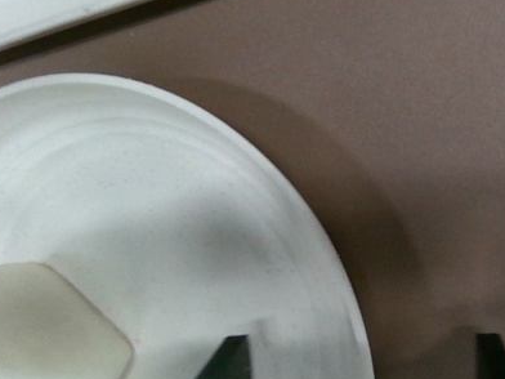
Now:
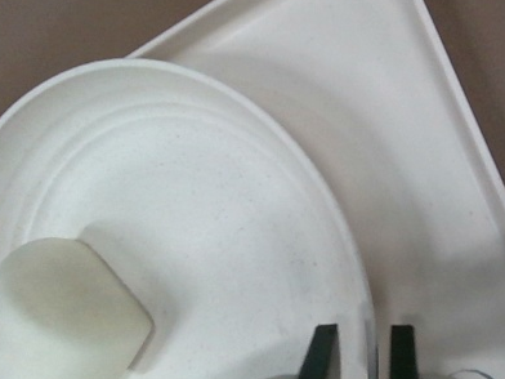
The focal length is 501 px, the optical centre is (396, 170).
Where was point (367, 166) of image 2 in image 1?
out of view
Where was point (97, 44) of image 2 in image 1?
out of view
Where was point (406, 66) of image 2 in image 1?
out of view
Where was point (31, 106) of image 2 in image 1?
out of view
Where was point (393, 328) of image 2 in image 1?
on the gripper
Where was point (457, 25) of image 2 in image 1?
out of view
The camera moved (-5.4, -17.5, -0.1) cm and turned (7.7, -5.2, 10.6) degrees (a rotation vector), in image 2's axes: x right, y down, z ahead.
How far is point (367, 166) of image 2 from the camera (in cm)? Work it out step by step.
In image 1: out of view, so can't triangulate
Estimated depth ≈ 17.7 cm
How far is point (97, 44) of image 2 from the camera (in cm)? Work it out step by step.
In image 1: out of view, so can't triangulate
Estimated depth ≈ 21.9 cm
